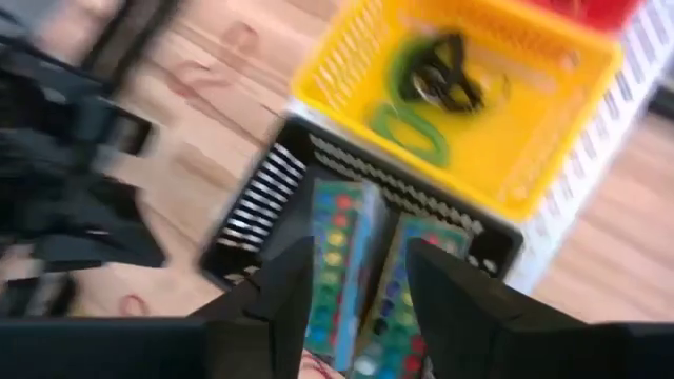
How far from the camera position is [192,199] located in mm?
422

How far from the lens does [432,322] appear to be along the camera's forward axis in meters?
0.086

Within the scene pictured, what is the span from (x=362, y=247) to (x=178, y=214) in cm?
35.1

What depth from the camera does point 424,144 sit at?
0.790 feet

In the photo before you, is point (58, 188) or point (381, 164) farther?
point (58, 188)

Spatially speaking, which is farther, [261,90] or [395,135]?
[261,90]

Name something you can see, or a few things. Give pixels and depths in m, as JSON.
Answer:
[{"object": "yellow basket", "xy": [463, 96], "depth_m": 0.234}]

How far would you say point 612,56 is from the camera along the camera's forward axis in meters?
0.182

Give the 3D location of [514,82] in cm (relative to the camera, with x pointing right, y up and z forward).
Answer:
(12.8, 7.8, 23.9)

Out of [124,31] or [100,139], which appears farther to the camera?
[124,31]

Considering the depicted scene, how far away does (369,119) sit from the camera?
0.251 metres

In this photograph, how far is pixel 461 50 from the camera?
0.225 metres

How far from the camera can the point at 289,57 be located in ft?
1.419

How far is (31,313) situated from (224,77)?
31.8 cm

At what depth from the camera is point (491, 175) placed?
233mm

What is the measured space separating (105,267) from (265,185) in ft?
1.078

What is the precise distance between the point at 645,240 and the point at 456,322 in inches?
14.96

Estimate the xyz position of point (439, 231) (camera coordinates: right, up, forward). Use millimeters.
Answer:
(44, -16, 142)
